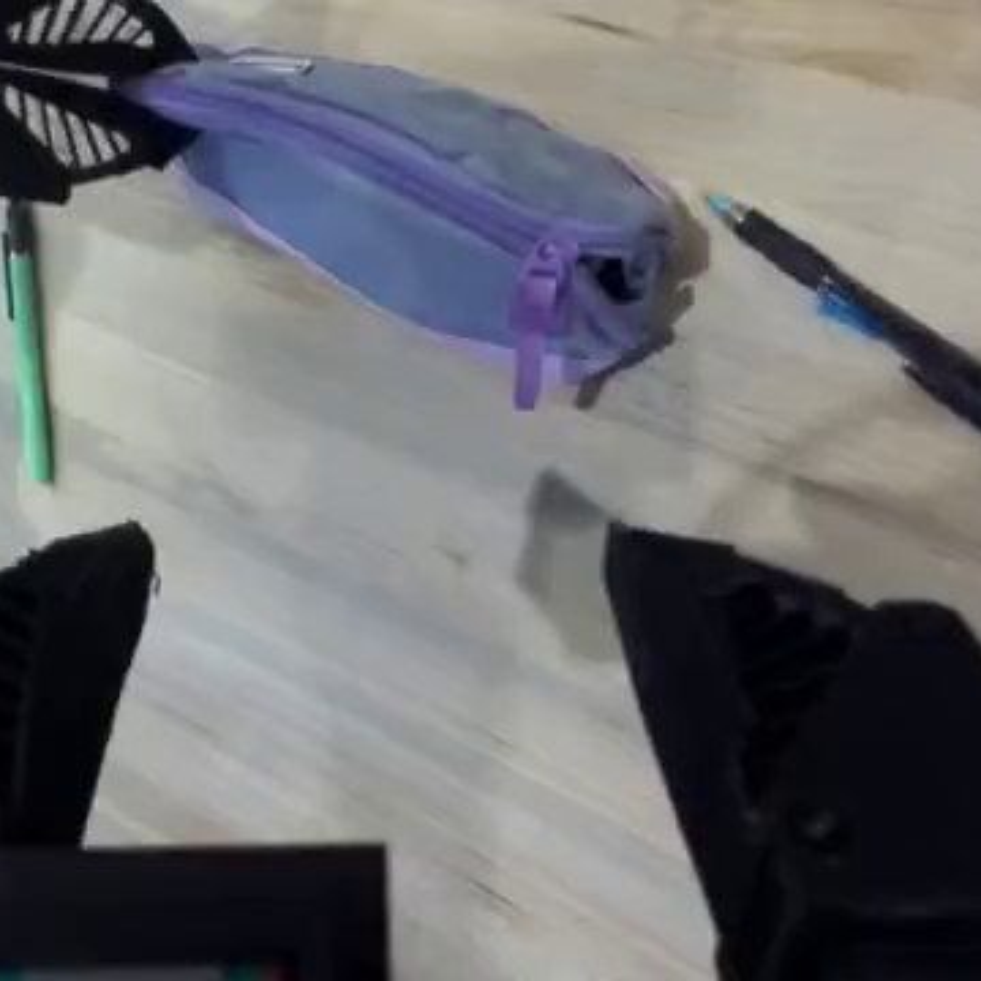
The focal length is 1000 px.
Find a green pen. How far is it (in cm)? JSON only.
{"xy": [23, 235], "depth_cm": 49.0}
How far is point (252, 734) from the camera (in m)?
0.459
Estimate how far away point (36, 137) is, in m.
0.339
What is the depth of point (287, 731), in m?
0.451
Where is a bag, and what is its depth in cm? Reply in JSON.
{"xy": [483, 222], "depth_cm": 30.4}
